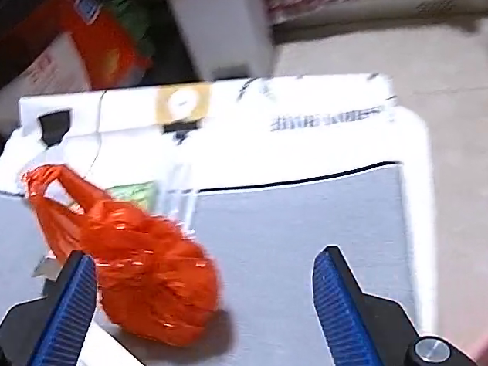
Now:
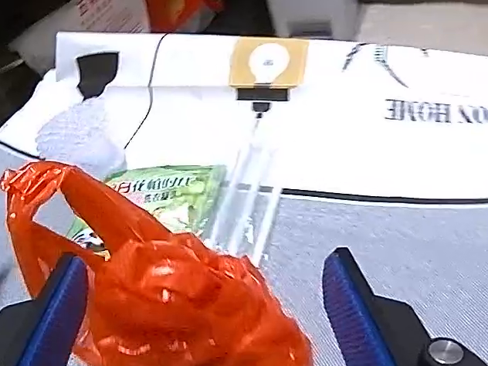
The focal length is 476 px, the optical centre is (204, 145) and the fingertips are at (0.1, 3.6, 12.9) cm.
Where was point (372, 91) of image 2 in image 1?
[260, 113]
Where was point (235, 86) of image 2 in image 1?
[160, 124]
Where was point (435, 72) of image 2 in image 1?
[307, 92]
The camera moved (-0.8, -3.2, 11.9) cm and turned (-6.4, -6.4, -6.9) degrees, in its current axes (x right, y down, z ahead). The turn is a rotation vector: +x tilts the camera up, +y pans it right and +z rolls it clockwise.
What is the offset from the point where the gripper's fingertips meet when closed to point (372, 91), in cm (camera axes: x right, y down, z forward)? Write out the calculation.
In image 1: (260, 113)
Lens distortion: too large to triangulate
Estimated depth: about 30.9 cm
Right of the camera: about 11.5 cm
Down from the camera: about -3.7 cm
From the fingertips = (right, down, depth) - fingertips = (11.5, -3.7, 30.9) - (0.1, 3.6, 12.9) = (11.4, -7.3, 18.0) cm
Between the fingers? no
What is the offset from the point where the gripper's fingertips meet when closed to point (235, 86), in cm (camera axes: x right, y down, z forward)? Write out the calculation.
In image 1: (160, 124)
Lens distortion: small
With the camera's turn undone = (160, 124) rotated by (6.4, 6.4, 6.9) degrees = (219, 69)
Shift in y = 69 - 86 = -17 px
Pixels from centre = 69 - 145 = -76 px
Depth = (focal length * move down - pixels from centre * move ahead) / shift = (476 * (-3.2) - (-76) * 11.9) / (-17) = (-1523.2 - (-904.4)) / (-17) = -618.8 / (-17) = 36.4 cm
Right of the camera = (x - centre x) * depth / focal length = (235 - 204) * 36.4 / 476 = 2.4 cm
Down from the camera = (y - centre y) * depth / focal length = (86 - 145) * 36.4 / 476 = -4.5 cm
From the fingertips = (right, down, depth) - fingertips = (2.4, -4.5, 36.4) - (0.1, 3.6, 12.9) = (2.3, -8.1, 23.5) cm
Between the fingers? no
